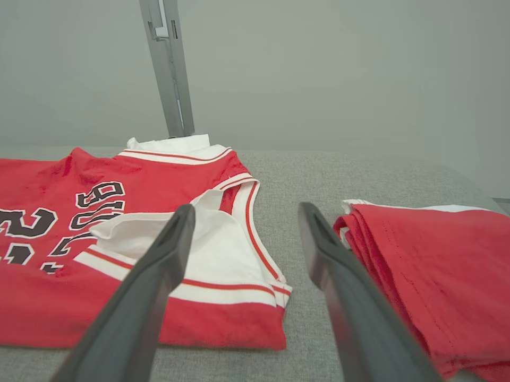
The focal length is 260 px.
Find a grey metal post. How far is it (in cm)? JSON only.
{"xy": [168, 69], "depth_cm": 56.3}
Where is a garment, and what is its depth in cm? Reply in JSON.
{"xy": [56, 238], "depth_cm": 24.1}
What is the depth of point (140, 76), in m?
0.575
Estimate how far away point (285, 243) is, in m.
0.233
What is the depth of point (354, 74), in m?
0.524
